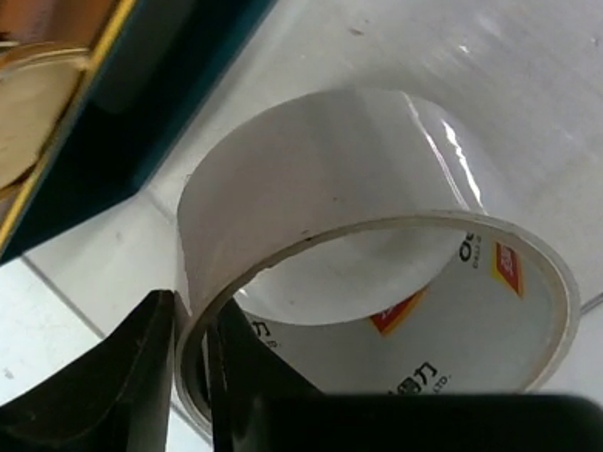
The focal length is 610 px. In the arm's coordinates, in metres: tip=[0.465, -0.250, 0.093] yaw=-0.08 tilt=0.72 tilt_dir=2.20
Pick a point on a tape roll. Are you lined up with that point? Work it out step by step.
Tape roll: at (350, 213)
Where the gripper would land if it went straight down: (311, 212)
Gap right in the image: about 0.042 m
Gap up in the image: about 0.034 m
Image right, in the arm's axes = (cos(yaw), sin(yaw)) = (cos(-0.08), sin(-0.08)) = (0.997, -0.080)
Image up, in the arm's axes = (-sin(yaw), cos(yaw)) = (0.080, 0.997)
Move = gap right * image right + gap up * image up = 0.042 * (0.997, -0.080) + 0.034 * (0.080, 0.997) = (0.045, 0.031) m
Goal = tip + move = (0.465, -0.250) + (0.045, 0.031) = (0.510, -0.219) m
Distance to move = sqrt(0.045^2 + 0.031^2) = 0.055 m
Lined up (within 0.02 m)? 0.055 >= 0.02, so no
